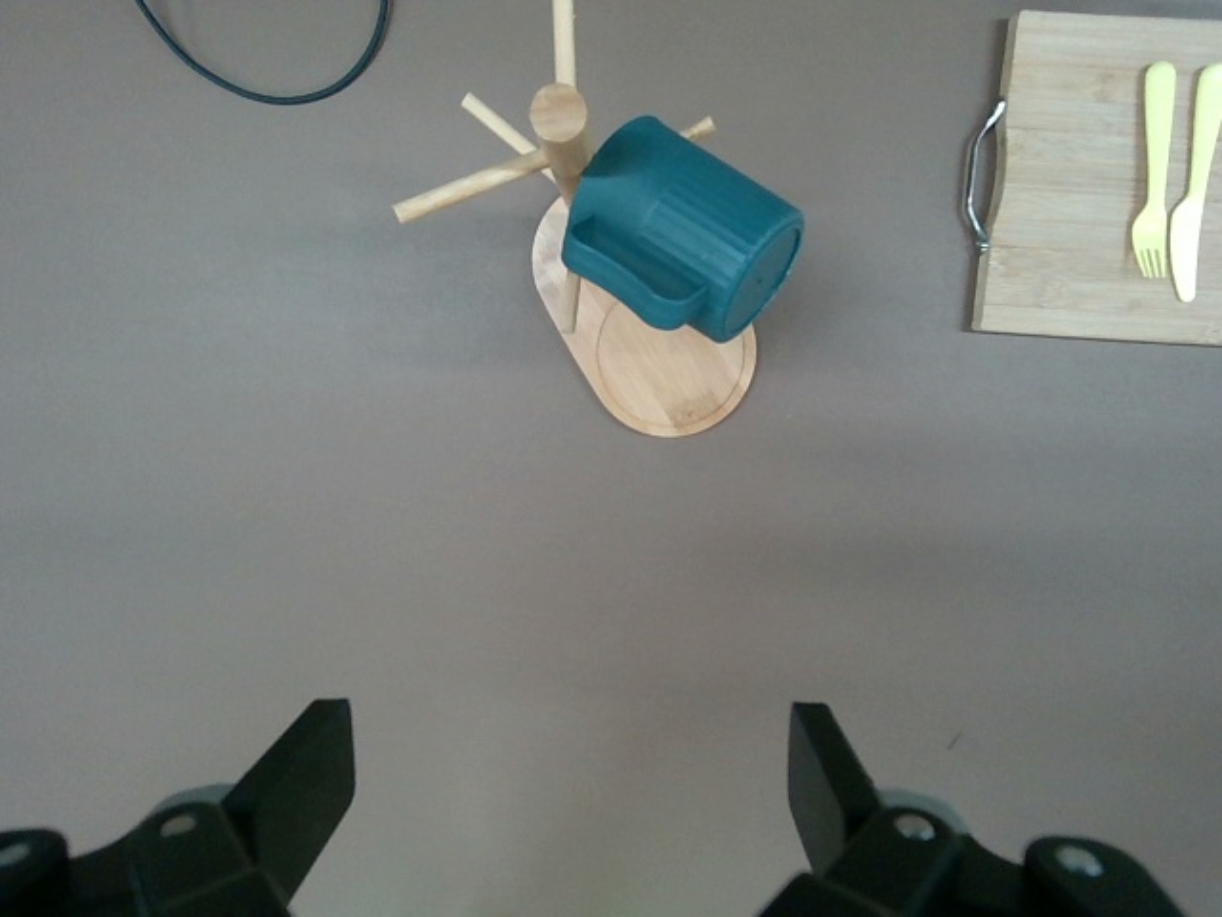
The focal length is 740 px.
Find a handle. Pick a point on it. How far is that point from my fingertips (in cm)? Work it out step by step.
Where the fingertips would meet: at (570, 746), depth ≈ 16.4 cm
Handle: at (1159, 77), depth ≈ 55.6 cm
Ahead = object depth − fingertip depth = 55.6 − 16.4 = 39.2 cm
Right of the fingertips ≈ 42.1 cm
Down from the fingertips ≈ -35.7 cm
Distance = √(ahead² + right² + down²) = √(39.2² + 42.1² + (-35.7)²) = 67.7 cm
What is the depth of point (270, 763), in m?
0.124
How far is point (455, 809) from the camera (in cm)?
66.6
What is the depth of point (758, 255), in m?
0.344
